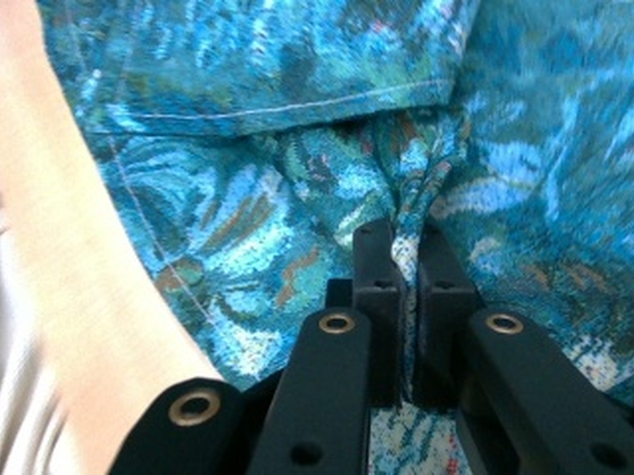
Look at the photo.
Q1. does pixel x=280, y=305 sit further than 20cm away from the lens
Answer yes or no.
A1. no

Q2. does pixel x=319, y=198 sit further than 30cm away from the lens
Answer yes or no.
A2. no

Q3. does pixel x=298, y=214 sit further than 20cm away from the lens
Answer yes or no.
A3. no

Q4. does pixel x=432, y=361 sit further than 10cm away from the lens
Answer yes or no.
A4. no

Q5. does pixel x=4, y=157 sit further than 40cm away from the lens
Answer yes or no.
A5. no

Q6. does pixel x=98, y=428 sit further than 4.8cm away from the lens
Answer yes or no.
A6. yes

